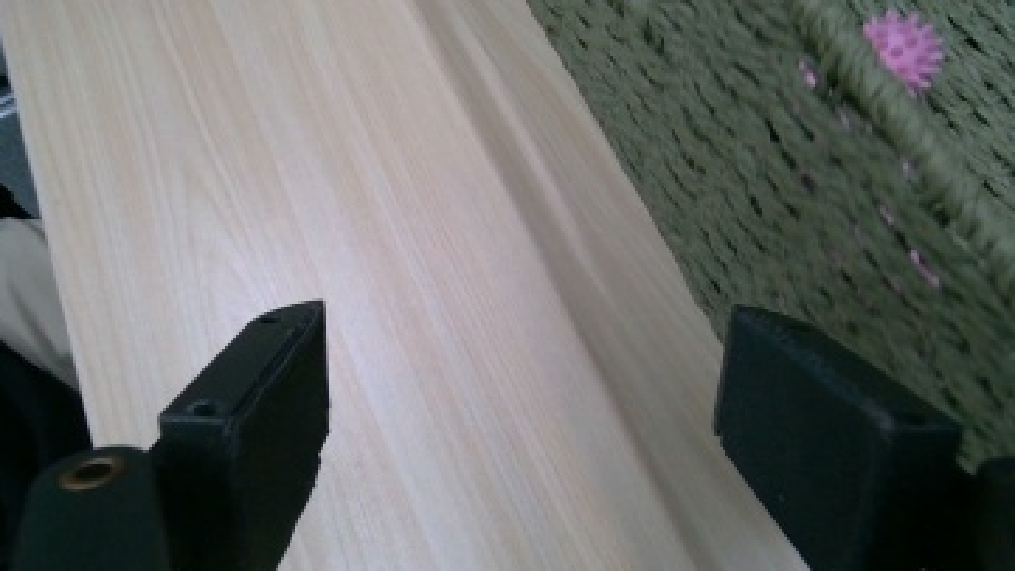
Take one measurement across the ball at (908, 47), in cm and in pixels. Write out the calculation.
Physical size ≈ 2.5 cm
Edges: (879, 17), (934, 73)
Apparent size = sqrt((934 - 879)^2 + (73 - 17)^2) = 78 px
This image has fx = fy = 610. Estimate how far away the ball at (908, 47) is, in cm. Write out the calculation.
Depth = focal length * physical size / apparent size = 610 * 2.5 / 78 = 19.6 cm
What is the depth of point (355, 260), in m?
0.240
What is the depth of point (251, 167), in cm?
26.1
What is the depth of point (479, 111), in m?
0.251
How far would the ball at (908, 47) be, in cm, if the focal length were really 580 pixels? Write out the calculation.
Depth = focal length * physical size / apparent size = 580 * 2.5 / 78 = 18.6 cm
